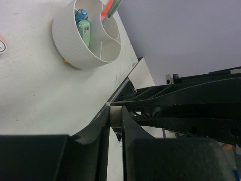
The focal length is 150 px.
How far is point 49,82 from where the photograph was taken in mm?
301

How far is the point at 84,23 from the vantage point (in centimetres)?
26.2

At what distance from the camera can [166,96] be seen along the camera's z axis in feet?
0.471

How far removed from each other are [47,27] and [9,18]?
69 mm

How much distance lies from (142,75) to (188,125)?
0.528m

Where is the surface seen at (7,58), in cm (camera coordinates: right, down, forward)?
(-19.6, -5.6, 24.7)

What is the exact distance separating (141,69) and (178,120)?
1.746 feet

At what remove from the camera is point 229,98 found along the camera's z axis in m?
0.120

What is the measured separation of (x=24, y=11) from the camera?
0.283 meters

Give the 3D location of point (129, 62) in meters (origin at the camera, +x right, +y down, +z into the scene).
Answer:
(0.026, -0.118, 0.595)

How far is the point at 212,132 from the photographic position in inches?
5.17

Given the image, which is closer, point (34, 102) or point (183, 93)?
point (183, 93)

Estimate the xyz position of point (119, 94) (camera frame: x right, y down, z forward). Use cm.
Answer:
(-1.1, 0.8, 48.9)

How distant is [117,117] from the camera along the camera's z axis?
142mm

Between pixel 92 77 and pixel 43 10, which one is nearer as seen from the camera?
pixel 43 10

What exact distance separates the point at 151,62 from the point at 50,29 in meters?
0.476

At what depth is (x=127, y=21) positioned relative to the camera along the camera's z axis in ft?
2.067

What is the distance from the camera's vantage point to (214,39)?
1.785 feet

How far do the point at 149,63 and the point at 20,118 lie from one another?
1.875ft

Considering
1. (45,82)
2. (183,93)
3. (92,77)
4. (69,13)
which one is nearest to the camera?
(183,93)

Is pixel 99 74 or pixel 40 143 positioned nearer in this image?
pixel 40 143

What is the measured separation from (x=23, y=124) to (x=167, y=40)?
57.7cm

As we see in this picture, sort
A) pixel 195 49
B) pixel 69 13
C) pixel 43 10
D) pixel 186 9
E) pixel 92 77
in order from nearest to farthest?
pixel 69 13 → pixel 43 10 → pixel 92 77 → pixel 186 9 → pixel 195 49
